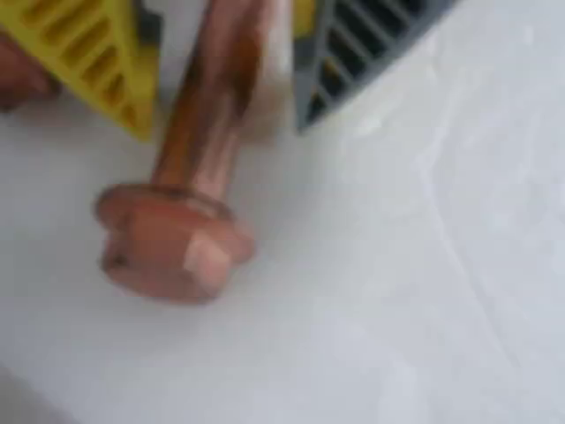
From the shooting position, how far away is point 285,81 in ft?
0.381

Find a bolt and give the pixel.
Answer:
(177, 243)
